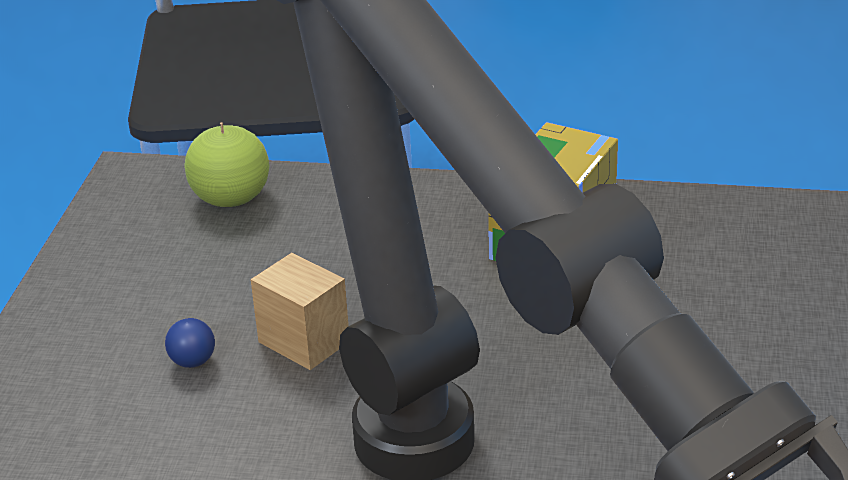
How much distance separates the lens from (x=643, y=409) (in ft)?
2.869

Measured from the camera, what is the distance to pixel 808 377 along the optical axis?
47.34 inches

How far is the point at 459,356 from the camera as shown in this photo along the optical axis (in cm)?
109.0

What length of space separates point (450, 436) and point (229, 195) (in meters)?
0.394

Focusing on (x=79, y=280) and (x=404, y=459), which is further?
(x=79, y=280)

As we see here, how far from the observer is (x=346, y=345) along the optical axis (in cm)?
109.7

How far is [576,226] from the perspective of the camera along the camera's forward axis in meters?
0.902

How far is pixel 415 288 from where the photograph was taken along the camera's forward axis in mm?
1061

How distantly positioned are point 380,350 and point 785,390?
30.8 centimetres

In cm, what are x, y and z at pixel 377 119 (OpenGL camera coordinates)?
(-3.1, 7.9, -101.0)

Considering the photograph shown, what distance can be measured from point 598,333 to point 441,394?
9.47 inches

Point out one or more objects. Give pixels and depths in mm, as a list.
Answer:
- ball (190, 342): 1216 mm

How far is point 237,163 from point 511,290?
51.4 cm

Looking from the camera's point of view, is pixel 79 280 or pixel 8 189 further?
pixel 8 189

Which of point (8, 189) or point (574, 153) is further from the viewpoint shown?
point (8, 189)

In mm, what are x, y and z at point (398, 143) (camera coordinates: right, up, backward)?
(-17, 65, -1028)

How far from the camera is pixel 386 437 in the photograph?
1111 mm

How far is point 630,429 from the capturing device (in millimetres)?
1161
